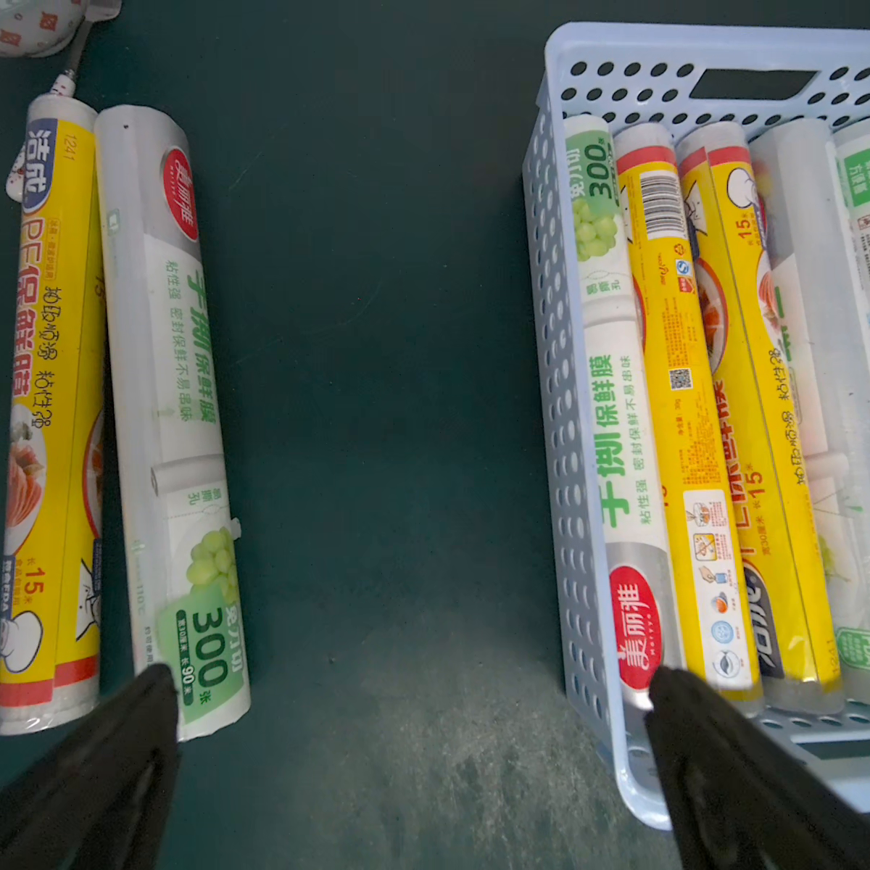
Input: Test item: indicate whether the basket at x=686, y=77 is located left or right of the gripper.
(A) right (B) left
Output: A
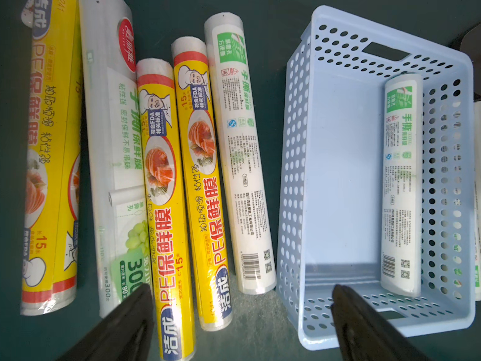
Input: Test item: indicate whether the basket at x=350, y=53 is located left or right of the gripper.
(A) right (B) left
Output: A
